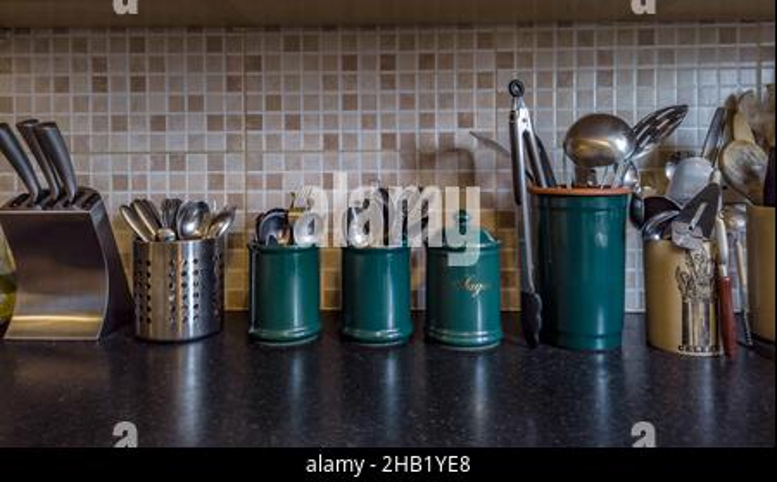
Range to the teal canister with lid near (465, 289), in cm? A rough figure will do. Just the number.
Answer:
95
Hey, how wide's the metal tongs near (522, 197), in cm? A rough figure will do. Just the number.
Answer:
5
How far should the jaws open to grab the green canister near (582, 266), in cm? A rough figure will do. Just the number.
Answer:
10
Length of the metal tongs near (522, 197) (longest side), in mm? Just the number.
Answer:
310
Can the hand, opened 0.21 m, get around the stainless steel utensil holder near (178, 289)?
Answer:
yes
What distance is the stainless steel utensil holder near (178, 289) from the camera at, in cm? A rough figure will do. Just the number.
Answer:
99
